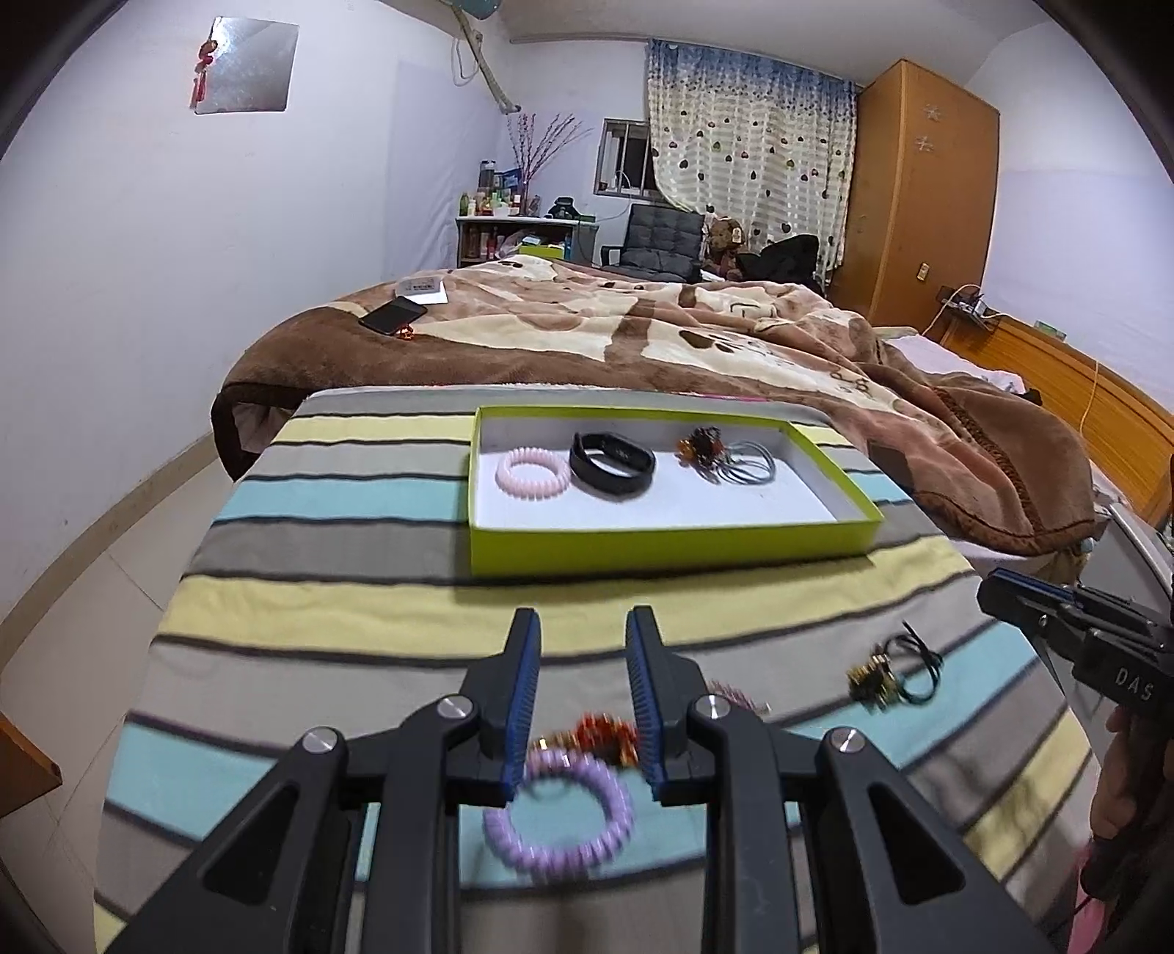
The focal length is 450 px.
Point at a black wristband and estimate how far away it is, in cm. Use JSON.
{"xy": [621, 452], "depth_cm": 33.9}
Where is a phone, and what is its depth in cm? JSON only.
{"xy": [393, 316], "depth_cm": 79.2}
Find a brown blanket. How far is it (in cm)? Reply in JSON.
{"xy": [625, 326], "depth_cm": 91.3}
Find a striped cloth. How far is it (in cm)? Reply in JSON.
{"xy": [328, 601], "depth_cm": 20.6}
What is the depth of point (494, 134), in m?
2.12
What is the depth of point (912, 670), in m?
0.20
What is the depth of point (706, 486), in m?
0.33
